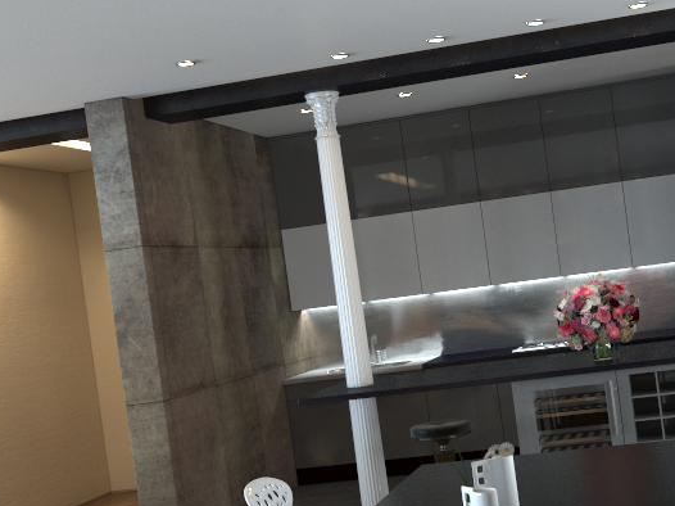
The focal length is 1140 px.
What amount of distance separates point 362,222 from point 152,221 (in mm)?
2619

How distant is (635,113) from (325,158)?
120 inches

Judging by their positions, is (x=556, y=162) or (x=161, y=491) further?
(x=556, y=162)

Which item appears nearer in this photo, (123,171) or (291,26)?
(291,26)

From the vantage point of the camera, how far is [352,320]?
7545 mm

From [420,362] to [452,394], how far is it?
0.41 m

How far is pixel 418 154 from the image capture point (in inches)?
383

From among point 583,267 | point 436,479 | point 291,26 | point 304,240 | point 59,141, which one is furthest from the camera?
point 304,240

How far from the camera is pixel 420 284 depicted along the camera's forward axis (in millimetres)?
9728

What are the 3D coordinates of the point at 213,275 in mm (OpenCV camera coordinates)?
(-903, 169, 8537)

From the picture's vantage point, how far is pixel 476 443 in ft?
30.1

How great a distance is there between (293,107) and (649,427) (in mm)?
3602

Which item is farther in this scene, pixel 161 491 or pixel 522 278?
pixel 522 278

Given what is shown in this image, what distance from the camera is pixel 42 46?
19.7 feet

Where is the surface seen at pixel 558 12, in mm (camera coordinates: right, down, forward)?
(1264, -1375, 6474)

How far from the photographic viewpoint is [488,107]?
9.57 metres

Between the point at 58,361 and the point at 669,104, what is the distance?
5701mm

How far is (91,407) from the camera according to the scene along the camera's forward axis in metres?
10.7

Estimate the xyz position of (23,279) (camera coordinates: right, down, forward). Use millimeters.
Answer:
(-2632, 231, 9961)

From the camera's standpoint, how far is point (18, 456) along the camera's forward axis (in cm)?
950

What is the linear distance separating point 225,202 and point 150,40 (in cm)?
294

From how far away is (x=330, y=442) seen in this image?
9525 millimetres

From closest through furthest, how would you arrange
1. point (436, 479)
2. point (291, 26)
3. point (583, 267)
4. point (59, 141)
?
point (436, 479) < point (291, 26) < point (59, 141) < point (583, 267)
